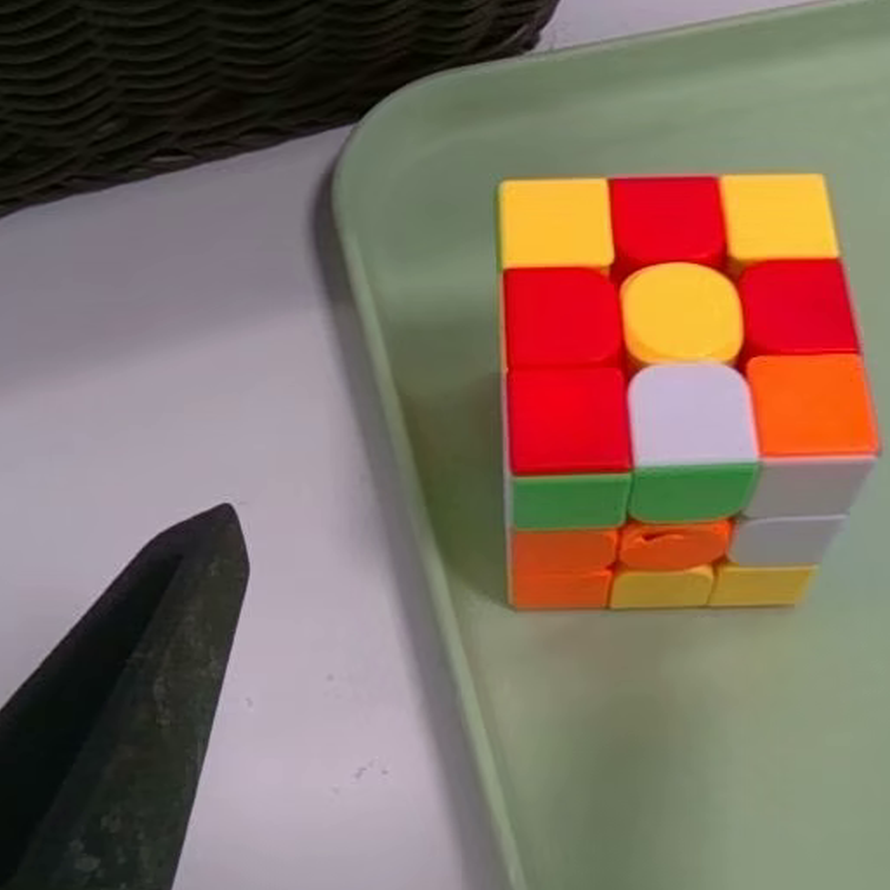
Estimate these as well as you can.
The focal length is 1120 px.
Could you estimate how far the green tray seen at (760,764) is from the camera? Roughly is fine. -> About 20 cm from the camera.
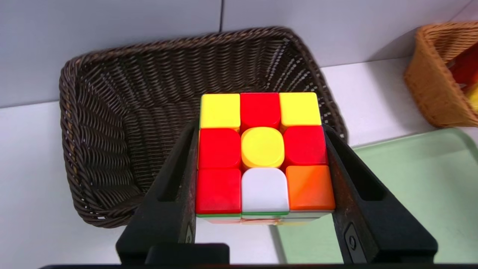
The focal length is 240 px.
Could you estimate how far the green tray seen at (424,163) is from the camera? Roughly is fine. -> About 39 cm from the camera.
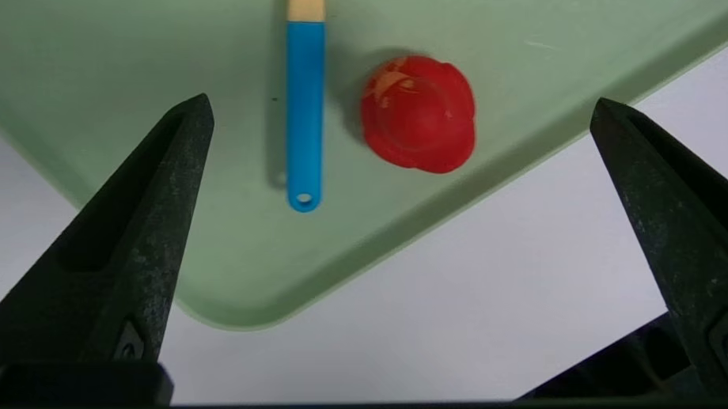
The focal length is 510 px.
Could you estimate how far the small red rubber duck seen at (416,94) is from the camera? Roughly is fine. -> About 18 cm from the camera.
